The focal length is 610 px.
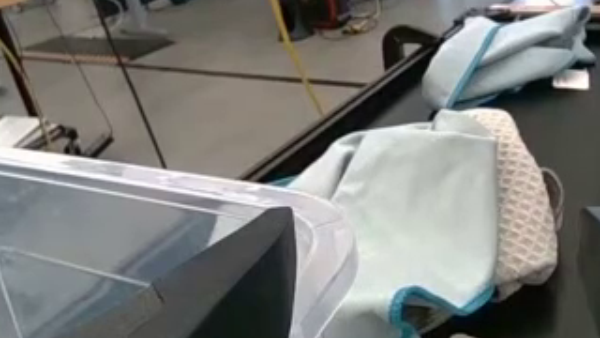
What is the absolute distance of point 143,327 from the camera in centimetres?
6.8

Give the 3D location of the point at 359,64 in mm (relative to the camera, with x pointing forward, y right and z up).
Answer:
(3044, 304, 527)

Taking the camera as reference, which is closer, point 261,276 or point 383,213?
point 261,276

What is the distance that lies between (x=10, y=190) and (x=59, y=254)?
31 mm

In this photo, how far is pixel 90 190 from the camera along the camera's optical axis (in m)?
0.230

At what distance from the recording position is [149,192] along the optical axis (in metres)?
0.214

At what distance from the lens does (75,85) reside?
3.546 meters

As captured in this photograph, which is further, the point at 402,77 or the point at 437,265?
the point at 402,77

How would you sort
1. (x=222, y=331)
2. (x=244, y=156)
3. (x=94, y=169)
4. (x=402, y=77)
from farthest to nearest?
(x=244, y=156), (x=402, y=77), (x=94, y=169), (x=222, y=331)

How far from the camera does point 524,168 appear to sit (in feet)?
1.154

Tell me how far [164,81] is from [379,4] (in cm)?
134.7

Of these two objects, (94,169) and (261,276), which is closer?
(261,276)

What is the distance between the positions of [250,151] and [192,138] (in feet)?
1.128

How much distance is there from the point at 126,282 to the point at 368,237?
123 millimetres

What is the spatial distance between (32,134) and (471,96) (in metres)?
2.376

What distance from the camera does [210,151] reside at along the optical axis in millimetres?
2469

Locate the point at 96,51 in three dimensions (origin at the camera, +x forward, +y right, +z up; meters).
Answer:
(3.994, -1.263, 0.744)

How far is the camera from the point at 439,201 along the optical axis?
1.064ft

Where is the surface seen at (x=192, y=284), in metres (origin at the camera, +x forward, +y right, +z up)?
(0.077, -0.013, -0.014)

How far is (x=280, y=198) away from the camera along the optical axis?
7.50 inches

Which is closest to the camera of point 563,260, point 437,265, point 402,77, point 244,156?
point 437,265

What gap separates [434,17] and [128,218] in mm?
3209

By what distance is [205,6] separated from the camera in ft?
16.007
